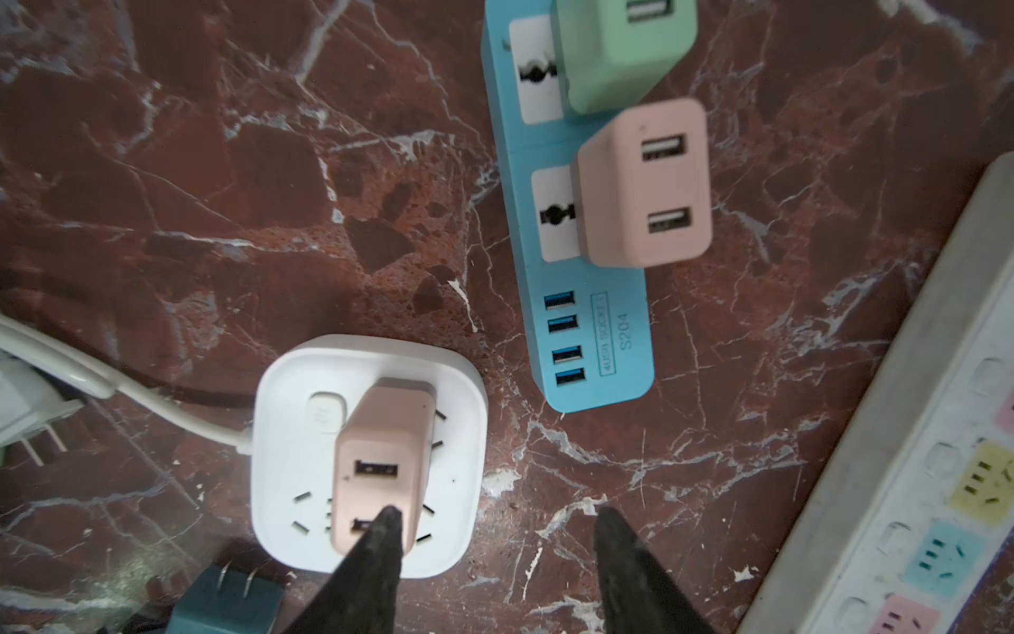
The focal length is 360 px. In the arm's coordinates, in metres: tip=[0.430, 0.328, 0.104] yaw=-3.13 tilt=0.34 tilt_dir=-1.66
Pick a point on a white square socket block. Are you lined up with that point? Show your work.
White square socket block: pixel (461, 394)
Going straight down, the gripper lands at: (484, 423)
Gap right in the picture ≈ -0.009 m
Gap up in the picture ≈ 0.012 m
Picture right, in the arm's axes = (cos(yaw), sin(yaw)) = (cos(-3.13), sin(-3.13)) = (-1.000, -0.012)
Picture up, in the arm's axes = (-sin(yaw), cos(yaw)) = (0.012, -1.000)
Move = gap right × picture right + gap up × picture up = -0.009 × (-1.000, -0.012) + 0.012 × (0.012, -1.000) = (0.009, -0.012) m
New position = tip + move = (0.430, 0.328) + (0.009, -0.012) = (0.439, 0.316) m
Length of the move = √(0.009² + (-0.012)²) = 0.015 m
Lined up (within 0.02 m)? 0.015 < 0.02, so yes
